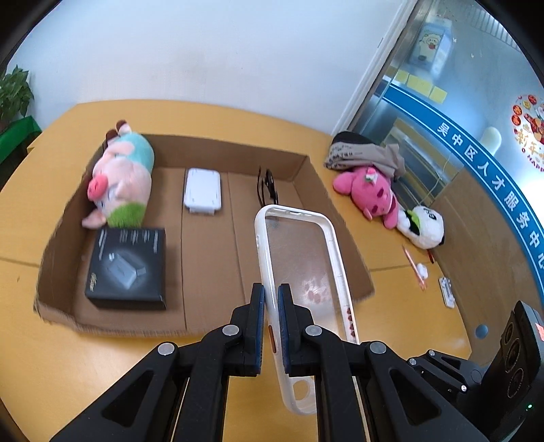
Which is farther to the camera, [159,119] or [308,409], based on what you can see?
[159,119]

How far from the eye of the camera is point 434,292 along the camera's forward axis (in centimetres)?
47.3

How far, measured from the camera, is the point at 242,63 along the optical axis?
64.1 cm

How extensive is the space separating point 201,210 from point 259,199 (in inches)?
5.17

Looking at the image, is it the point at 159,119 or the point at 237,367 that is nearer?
the point at 237,367

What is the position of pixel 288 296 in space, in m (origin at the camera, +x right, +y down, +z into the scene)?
(0.011, 0.033, 0.107)

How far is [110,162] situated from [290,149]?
579 millimetres

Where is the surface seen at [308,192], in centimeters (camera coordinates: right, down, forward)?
(8.9, -9.2, 45.2)

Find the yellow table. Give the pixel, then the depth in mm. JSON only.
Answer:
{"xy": [408, 316], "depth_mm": 377}

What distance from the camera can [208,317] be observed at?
0.823ft

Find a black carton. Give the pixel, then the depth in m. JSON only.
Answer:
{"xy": [128, 269], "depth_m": 0.200}

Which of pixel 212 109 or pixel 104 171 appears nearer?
pixel 104 171

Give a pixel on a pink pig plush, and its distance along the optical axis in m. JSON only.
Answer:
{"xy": [119, 180], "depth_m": 0.223}

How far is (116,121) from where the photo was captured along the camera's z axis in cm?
47.1

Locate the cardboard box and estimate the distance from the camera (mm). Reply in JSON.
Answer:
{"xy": [337, 218], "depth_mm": 366}

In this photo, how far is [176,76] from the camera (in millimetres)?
611

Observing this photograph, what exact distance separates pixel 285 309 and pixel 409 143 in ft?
3.235

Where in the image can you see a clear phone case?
[299, 272]

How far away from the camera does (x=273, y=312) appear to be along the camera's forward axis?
118 mm

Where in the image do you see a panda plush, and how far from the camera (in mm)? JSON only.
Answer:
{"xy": [423, 228], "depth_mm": 526}

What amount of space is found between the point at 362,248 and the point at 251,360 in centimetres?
46.1

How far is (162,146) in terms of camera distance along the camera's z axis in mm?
352

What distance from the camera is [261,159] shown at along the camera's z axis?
0.444 metres
